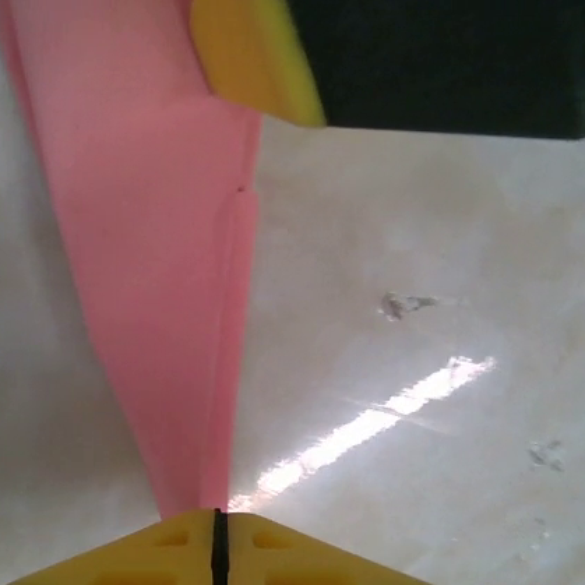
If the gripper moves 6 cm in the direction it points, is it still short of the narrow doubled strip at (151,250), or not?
nope
